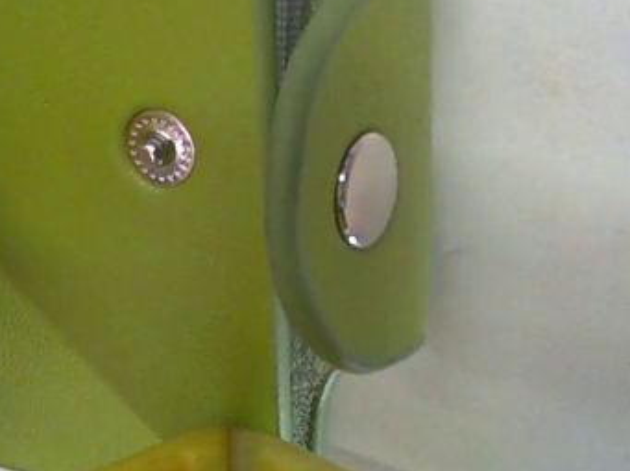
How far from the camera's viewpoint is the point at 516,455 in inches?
3.78

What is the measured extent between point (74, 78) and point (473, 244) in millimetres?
51

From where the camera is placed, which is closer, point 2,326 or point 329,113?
point 329,113

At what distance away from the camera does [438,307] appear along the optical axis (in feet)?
0.308

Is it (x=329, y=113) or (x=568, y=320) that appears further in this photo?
(x=568, y=320)

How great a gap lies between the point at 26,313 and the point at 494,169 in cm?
6.3

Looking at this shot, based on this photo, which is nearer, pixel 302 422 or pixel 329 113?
pixel 329 113

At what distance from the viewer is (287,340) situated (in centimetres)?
8.7

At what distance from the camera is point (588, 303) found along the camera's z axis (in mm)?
88

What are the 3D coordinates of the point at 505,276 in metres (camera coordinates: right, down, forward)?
(0.022, 0.005, 0.090)

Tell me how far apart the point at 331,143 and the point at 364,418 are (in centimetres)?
4.8

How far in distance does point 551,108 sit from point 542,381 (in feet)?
0.108

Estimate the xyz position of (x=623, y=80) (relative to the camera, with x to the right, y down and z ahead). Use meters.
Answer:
(0.032, -0.016, 0.080)

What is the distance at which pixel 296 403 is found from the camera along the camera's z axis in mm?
94

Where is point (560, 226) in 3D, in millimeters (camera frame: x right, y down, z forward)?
(27, -1, 86)

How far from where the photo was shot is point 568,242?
0.284ft

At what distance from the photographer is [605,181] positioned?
0.084 meters

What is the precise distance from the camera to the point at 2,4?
0.265ft

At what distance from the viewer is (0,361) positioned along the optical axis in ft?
0.331

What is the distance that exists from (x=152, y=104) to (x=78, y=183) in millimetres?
15
